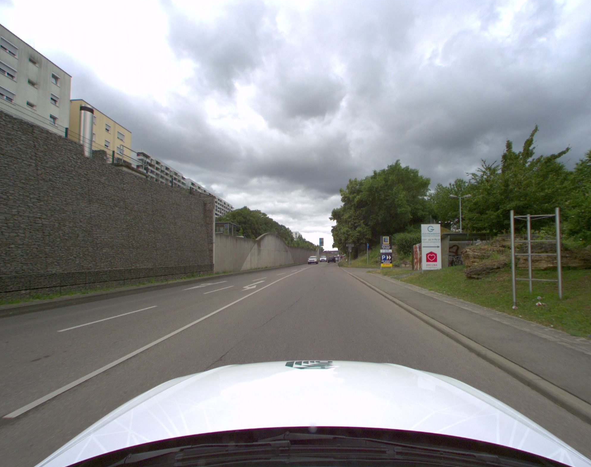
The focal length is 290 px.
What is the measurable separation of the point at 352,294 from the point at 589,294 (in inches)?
249

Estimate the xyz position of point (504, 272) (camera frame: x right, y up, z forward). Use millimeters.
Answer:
(7172, -1310, 9577)

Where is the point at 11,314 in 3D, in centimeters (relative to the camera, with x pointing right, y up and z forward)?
(-794, -226, 826)

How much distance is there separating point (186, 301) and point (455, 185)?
1885 inches

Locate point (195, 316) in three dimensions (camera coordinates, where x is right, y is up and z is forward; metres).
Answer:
(-2.56, -2.12, 7.39)

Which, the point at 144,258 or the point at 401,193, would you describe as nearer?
the point at 144,258

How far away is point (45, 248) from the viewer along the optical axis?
10608 mm

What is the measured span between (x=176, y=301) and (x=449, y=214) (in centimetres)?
4508

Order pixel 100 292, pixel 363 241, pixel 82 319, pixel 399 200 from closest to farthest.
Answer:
pixel 82 319 → pixel 100 292 → pixel 399 200 → pixel 363 241

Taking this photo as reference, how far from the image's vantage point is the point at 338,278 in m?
17.5

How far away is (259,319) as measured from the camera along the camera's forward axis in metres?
6.89

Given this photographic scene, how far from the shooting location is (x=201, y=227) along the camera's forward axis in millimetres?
21793

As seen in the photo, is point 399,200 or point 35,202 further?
point 399,200

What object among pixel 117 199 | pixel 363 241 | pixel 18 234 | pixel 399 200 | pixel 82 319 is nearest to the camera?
pixel 82 319

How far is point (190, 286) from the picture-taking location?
49.9 ft

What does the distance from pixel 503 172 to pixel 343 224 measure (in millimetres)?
28403

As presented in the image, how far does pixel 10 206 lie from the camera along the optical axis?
9814 millimetres

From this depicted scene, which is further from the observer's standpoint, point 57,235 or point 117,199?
point 117,199

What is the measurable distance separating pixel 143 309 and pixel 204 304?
5.56ft

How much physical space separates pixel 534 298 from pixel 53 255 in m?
15.4

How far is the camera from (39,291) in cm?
999

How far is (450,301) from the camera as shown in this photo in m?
8.12

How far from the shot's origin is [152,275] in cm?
1545
